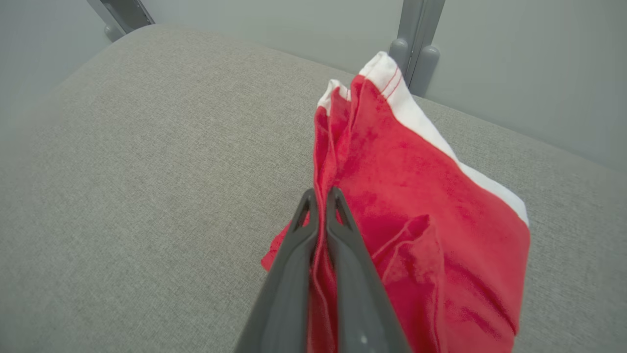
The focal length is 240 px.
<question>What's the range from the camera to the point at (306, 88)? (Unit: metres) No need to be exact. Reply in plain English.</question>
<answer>The z-distance from the camera to the point at (306, 88) is 0.30 m.</answer>
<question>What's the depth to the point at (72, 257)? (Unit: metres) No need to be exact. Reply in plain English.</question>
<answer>The depth of the point at (72, 257) is 0.23 m.</answer>
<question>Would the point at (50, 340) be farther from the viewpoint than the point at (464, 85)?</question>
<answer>no</answer>
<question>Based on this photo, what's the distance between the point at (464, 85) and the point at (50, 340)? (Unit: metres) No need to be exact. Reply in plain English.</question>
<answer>The direct distance between the point at (464, 85) and the point at (50, 340) works out to 0.75 m.</answer>
